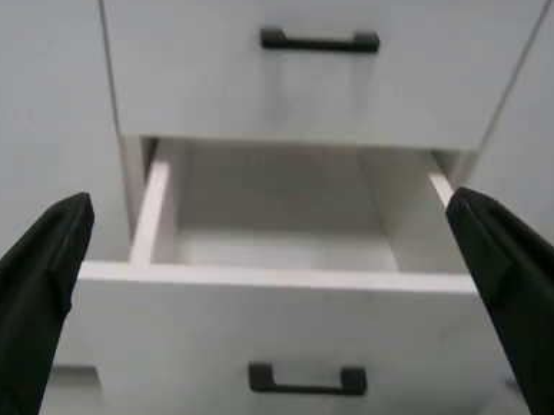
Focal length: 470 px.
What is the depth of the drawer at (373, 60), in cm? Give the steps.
Actual size ≈ 36.5 cm
Endpoints: (112, 60), (518, 60)
Size in pixels = 518 − 112 = 406 px
Distance = focal length × actual size ÷ size in pixels = 470 × 36.5 ÷ 406 = 42.3 cm
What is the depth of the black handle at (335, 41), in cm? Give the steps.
Actual size ≈ 10.0 cm
Endpoints: (260, 38), (379, 43)
Size in pixels = √((379 − 260)² + (43 − 38)²) = 119 px
Distance = focal length × actual size ÷ size in pixels = 470 × 10.0 ÷ 119 = 39.5 cm
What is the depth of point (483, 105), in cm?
45.2
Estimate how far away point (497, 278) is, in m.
0.11
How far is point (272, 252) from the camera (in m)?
0.61
